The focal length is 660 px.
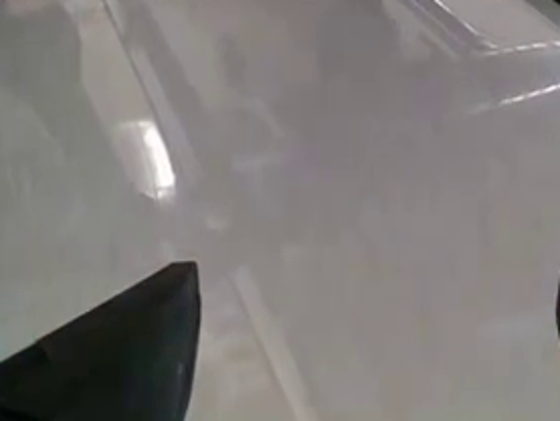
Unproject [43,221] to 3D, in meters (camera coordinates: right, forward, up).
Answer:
(-0.100, 0.285, -0.005)

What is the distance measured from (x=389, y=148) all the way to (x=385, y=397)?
13.5 cm

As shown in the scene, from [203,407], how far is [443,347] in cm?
8.9

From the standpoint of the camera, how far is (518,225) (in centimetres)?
28.4

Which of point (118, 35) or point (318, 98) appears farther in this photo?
point (118, 35)

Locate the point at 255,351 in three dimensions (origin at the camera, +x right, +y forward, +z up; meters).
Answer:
(-0.008, 0.239, -0.050)

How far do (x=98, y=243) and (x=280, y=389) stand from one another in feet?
0.329

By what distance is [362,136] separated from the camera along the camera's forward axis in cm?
32.7

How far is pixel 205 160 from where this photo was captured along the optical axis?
31.4 cm

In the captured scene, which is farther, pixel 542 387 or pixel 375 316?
pixel 375 316

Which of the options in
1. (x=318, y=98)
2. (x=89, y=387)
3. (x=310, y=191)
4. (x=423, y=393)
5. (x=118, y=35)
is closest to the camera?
(x=89, y=387)

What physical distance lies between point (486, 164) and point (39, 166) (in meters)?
0.211

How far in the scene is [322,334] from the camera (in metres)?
0.244

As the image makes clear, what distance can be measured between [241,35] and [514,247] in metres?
0.210

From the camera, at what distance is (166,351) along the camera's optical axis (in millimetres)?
89

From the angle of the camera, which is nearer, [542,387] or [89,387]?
[89,387]

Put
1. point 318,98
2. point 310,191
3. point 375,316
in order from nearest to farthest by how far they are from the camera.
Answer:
point 375,316, point 310,191, point 318,98

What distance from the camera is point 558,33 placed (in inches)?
15.86

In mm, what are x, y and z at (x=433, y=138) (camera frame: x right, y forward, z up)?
(78, 327, 36)

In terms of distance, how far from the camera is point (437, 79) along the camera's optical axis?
364mm

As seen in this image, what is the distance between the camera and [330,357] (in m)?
0.238

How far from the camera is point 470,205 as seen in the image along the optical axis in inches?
11.56

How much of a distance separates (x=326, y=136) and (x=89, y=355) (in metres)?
0.263
